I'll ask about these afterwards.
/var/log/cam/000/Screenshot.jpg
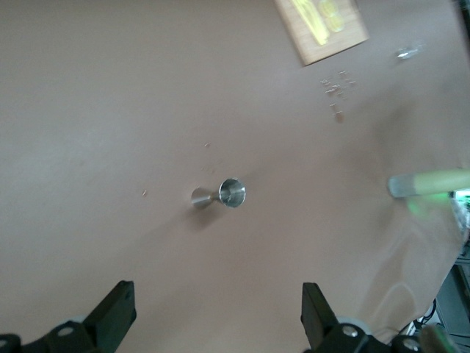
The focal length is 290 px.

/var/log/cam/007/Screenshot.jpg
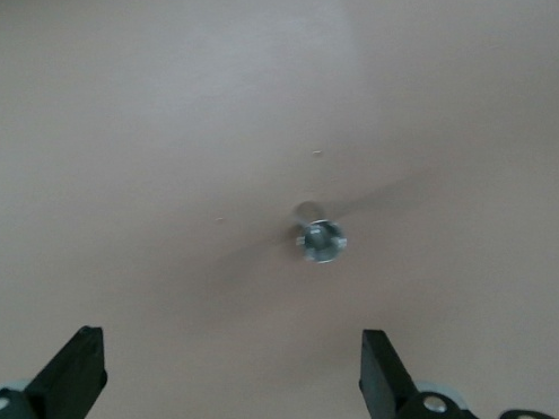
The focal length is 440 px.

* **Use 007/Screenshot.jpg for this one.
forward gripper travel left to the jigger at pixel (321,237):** 13 inches
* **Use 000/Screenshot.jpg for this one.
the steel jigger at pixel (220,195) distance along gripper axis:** 11 inches
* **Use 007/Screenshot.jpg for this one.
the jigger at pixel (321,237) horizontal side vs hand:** right
